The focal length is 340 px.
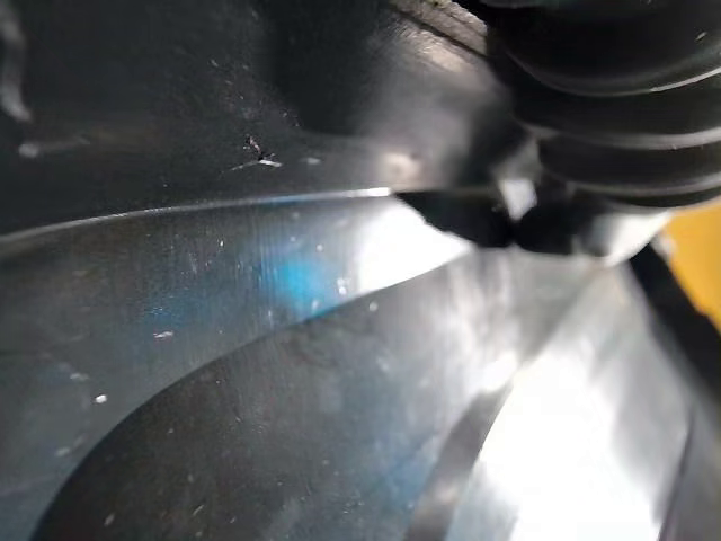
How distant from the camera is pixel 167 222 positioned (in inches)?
2.92

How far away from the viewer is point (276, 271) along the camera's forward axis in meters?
0.086

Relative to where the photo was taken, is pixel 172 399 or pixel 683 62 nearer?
pixel 683 62

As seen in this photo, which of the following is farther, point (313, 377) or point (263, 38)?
point (313, 377)

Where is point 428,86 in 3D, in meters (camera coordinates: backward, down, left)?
(-0.069, -0.039, -0.011)

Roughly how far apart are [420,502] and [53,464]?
0.084 metres

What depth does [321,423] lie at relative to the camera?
0.086 m

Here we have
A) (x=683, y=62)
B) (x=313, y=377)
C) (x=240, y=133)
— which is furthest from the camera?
(x=313, y=377)

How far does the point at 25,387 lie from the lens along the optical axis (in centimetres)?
5.8

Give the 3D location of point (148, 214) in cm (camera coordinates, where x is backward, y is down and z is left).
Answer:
(-7.2, -1.4, 4.8)

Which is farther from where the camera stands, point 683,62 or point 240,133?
point 240,133

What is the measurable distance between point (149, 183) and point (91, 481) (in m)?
0.056

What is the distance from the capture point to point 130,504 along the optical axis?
63 mm

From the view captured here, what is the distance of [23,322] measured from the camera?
0.059 m

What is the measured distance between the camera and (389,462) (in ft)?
0.309

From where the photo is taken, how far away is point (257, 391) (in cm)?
8.0

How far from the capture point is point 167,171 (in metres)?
0.066

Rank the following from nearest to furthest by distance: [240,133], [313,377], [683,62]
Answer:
[683,62] → [240,133] → [313,377]

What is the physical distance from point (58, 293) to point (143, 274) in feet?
0.045

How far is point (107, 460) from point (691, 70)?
4.35 inches

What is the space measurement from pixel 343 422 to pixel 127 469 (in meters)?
0.046

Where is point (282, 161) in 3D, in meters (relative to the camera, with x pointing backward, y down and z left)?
(-0.075, -0.026, 0.020)
